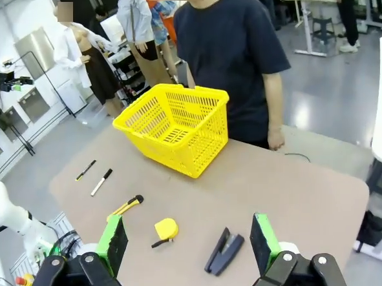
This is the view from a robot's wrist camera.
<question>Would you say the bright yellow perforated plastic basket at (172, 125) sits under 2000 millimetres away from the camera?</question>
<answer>Yes.</answer>
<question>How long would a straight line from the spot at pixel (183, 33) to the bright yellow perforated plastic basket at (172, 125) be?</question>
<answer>My estimate is 380 millimetres.</answer>
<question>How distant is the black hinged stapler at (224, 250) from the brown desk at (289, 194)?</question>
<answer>Just about 233 millimetres.</answer>
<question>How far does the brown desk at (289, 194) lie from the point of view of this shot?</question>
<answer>Maybe 585 millimetres.</answer>
